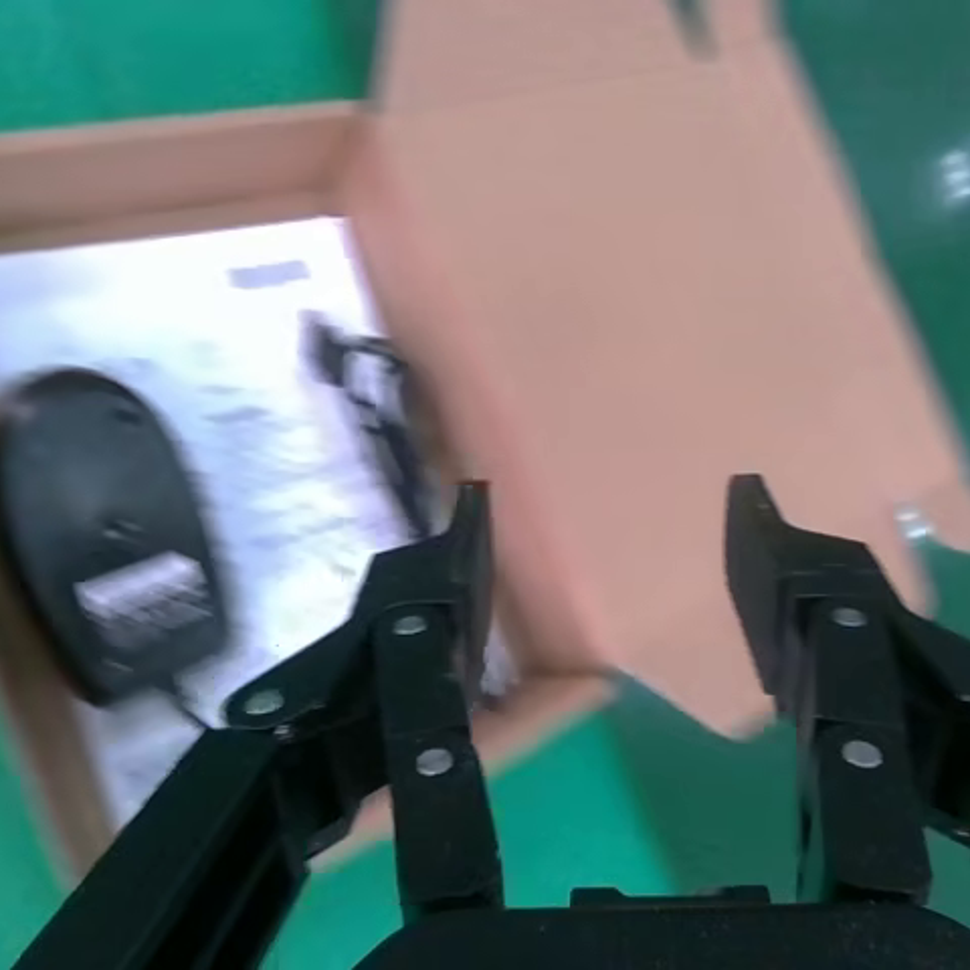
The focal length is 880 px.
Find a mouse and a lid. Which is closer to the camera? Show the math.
Mouse: at (100, 536), depth ≈ 27.3 cm
Lid: at (647, 304), depth ≈ 36.8 cm
Comparison: 27.3 < 36.8
Closer: mouse
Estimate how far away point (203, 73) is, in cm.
36.1
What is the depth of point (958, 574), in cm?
45.0
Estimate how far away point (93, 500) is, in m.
0.274
